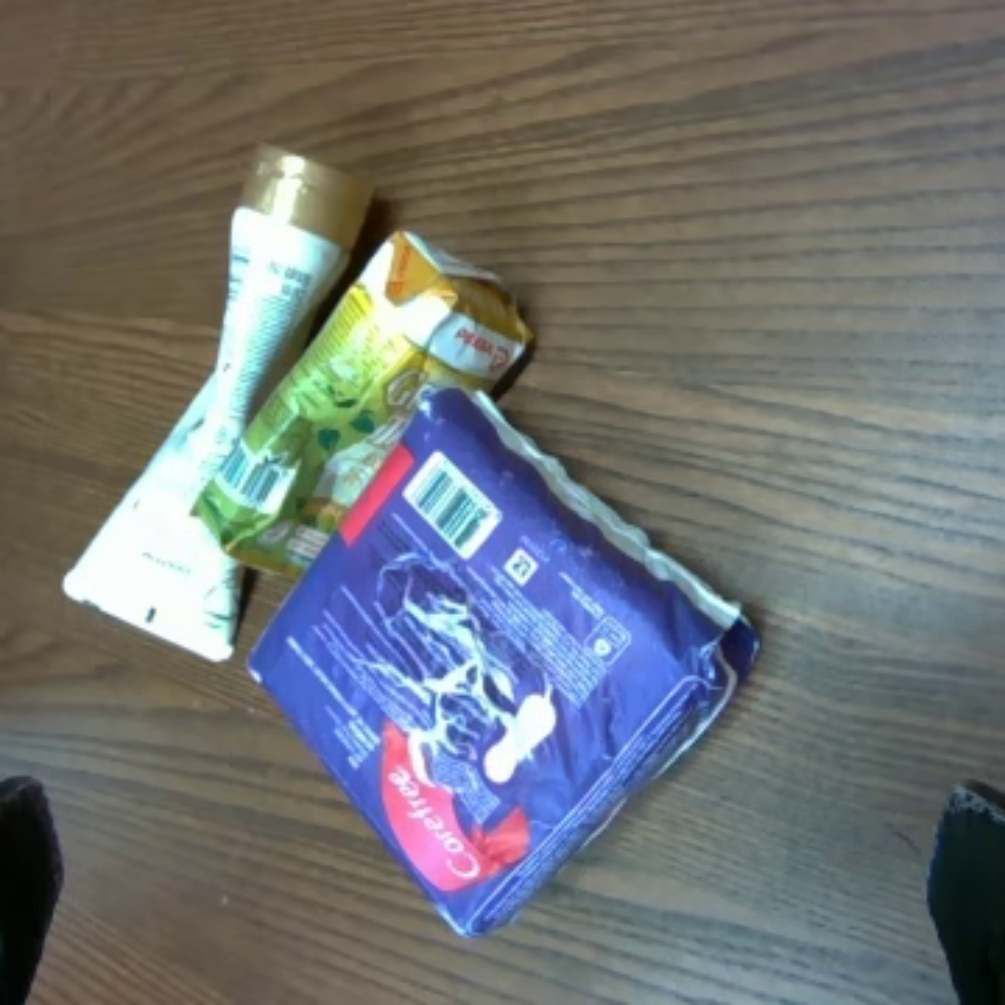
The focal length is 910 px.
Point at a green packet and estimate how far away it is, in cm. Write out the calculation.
Pixel: (425, 330)
Opposite edges: (249, 565), (476, 268)
Size in the image = √((476 − 249)² + (565 − 268)²) = 374 px
Real size ≈ 13.2 cm
Distance from the camera = focal length × real size / size in the image = 910 × 13.2 / 374 = 32.1 cm
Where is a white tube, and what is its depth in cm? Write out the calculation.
Pixel: (157, 576)
Opposite edges: (142, 629), (344, 178)
Size in the image = √((344 − 142)² + (629 − 178)²) = 494 px
Real size ≈ 19.9 cm
Distance from the camera = focal length × real size / size in the image = 910 × 19.9 / 494 = 36.7 cm
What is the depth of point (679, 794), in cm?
30.0
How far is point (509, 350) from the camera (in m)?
0.33
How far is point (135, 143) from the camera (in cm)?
45.4
